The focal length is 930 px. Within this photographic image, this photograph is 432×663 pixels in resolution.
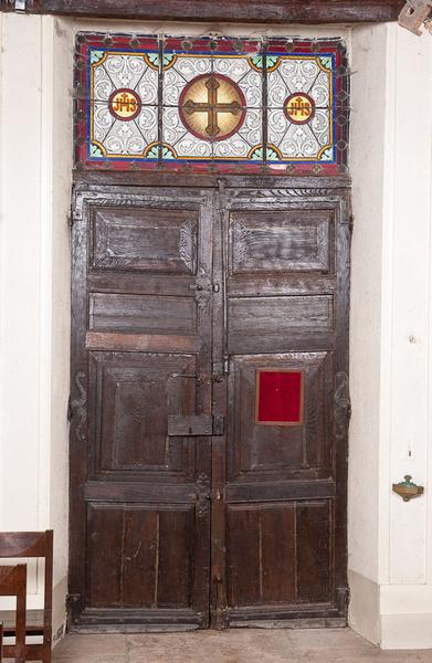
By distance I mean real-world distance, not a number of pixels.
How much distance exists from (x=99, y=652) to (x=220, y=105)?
2.73m

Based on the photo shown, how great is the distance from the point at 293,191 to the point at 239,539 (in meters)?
1.79

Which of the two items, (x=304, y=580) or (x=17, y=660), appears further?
(x=304, y=580)

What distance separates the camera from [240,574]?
4.75 meters

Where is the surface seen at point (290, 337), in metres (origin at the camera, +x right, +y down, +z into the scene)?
(0.38, 0.03, 4.75)

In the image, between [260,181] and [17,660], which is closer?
[17,660]

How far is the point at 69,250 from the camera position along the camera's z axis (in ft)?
15.2

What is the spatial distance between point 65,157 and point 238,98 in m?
0.93

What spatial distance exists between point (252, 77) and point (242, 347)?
1.37 metres

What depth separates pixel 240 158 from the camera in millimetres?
4754

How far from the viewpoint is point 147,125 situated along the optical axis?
4.70 meters

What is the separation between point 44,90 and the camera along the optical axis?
14.3ft

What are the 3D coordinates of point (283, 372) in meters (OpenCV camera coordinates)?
(0.34, 0.21, 4.76)

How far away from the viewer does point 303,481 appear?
15.6 ft

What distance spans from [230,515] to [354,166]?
188cm

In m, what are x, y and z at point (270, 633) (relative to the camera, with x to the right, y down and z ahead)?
(0.27, 1.51, 4.66)

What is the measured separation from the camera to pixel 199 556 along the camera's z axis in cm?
473

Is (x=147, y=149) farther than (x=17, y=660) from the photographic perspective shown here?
Yes

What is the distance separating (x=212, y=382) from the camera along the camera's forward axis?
4.74 meters

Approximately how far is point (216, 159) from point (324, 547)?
206cm

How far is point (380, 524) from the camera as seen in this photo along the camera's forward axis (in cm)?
448
